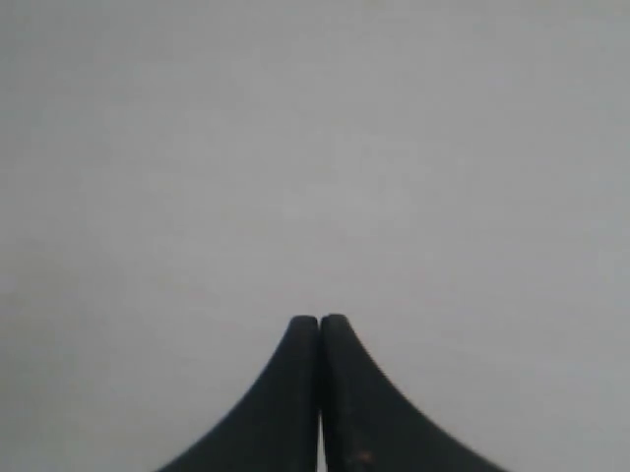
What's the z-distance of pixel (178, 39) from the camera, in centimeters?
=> 32.0
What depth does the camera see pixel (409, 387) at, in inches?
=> 9.6
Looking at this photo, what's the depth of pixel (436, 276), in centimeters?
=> 25.9
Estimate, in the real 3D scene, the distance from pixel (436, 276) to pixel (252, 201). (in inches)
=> 4.4
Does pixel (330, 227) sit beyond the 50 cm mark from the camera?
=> no
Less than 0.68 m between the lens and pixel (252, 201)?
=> yes
